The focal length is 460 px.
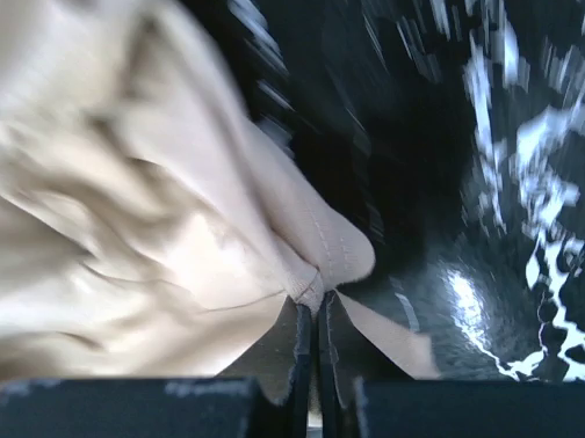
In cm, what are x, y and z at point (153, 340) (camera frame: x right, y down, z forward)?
(-6.7, 5.9, 22.2)

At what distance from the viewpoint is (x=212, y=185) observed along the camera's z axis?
7.24 inches

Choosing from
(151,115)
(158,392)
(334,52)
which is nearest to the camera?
(158,392)

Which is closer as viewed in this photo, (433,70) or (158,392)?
(158,392)

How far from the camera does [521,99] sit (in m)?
0.204

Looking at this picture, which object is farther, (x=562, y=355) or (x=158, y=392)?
(x=562, y=355)

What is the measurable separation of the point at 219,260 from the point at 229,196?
3.0cm

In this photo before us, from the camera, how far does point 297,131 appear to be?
0.780 ft

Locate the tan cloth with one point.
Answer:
(118, 213)

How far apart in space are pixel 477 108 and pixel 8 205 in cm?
22.9

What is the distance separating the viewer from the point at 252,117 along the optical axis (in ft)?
0.798

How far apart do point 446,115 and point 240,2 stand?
0.115 m

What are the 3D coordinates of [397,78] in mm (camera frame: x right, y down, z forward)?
(50, -67, 217)

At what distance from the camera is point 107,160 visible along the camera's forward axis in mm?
207

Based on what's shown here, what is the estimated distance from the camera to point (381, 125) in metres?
0.225

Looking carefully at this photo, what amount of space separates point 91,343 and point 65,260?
0.045 m

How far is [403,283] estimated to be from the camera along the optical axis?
9.52 inches

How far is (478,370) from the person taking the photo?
242mm
